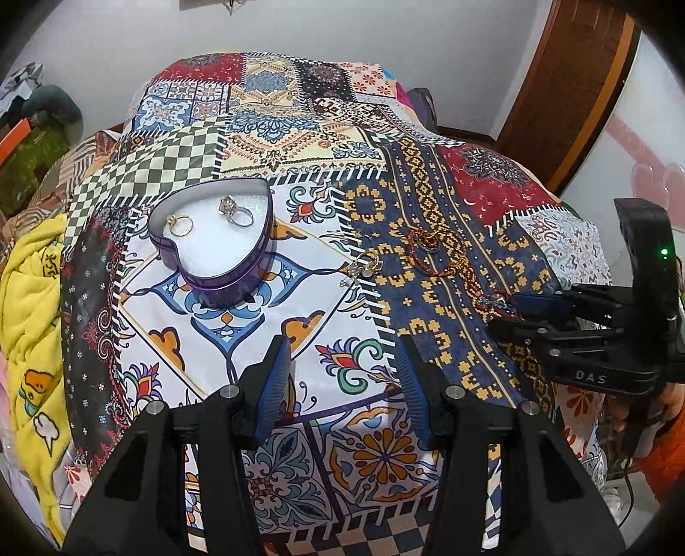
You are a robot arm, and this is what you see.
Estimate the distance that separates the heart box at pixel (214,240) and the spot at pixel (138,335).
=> A straight line from the heart box at pixel (214,240) to the spot at pixel (138,335) would be 8.9cm long.
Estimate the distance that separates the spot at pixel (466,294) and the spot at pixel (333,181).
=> A straight line from the spot at pixel (466,294) to the spot at pixel (333,181) would be 16.1cm long.
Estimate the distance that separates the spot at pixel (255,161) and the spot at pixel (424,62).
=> A straight line from the spot at pixel (255,161) to the spot at pixel (424,62) would be 165.1cm long.
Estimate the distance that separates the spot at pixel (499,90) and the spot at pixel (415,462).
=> A straight line from the spot at pixel (499,90) to the spot at pixel (415,462) would be 233.8cm long.
